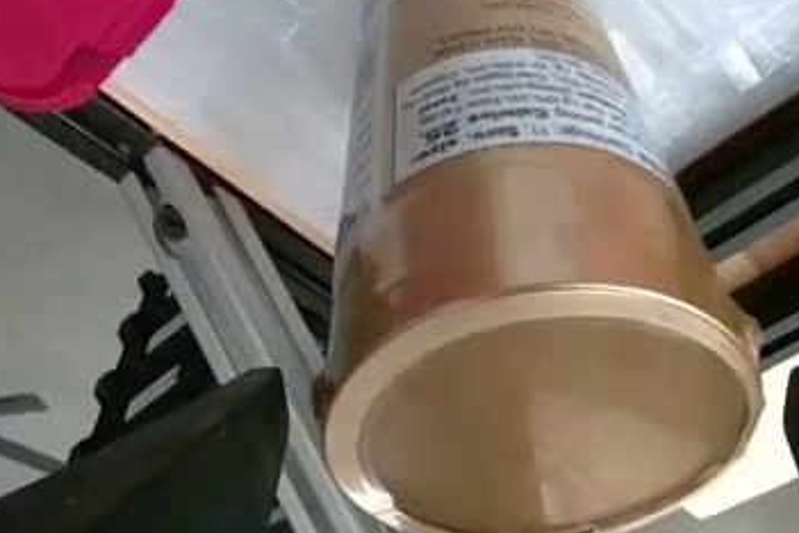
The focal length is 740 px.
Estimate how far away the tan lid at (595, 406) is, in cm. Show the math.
Real size ≈ 6.0 cm
Endpoints: (331, 462), (755, 373)
Size in the image = √((755 − 331)² + (462 − 373)²) = 433 px
Distance = focal length × real size ÷ size in the image = 740 × 6.0 ÷ 433 = 10.3 cm
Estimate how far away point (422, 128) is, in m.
0.11
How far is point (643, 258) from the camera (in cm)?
9.4
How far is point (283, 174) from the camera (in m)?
0.20
